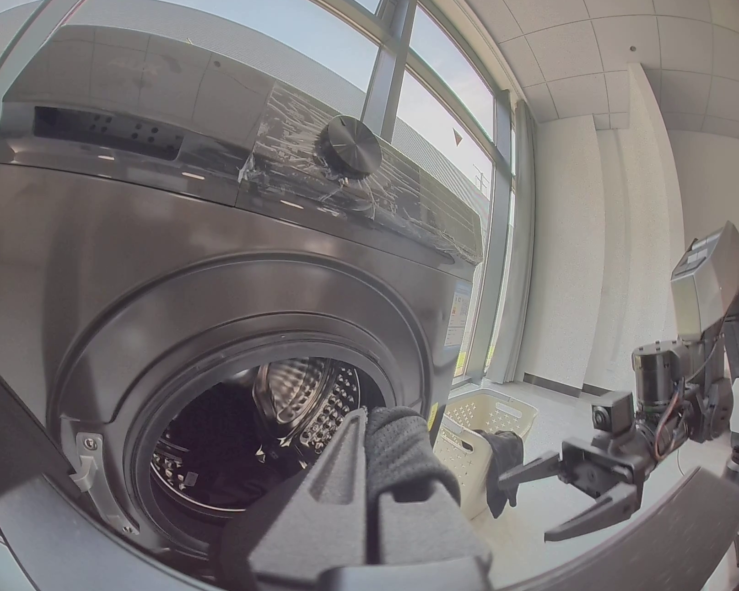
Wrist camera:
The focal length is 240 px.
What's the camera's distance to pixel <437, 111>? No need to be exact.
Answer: 1.3 m
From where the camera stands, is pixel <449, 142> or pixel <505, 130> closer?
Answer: Pixel <449, 142>
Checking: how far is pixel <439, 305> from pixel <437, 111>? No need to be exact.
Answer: 1.6 m
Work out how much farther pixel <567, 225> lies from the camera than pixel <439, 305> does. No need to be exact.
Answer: 1.5 m
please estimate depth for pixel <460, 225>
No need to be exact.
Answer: 0.3 m
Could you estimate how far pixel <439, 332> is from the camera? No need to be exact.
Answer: 0.3 m
